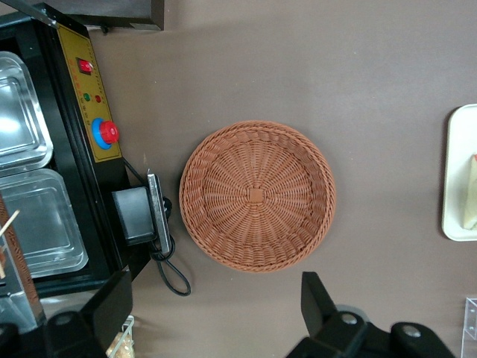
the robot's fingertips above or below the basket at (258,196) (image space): below
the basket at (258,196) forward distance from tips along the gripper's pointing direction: 41.2 cm
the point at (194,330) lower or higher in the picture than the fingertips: lower
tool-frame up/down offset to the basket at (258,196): 4.3 cm down
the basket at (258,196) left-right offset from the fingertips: 5.0 cm right
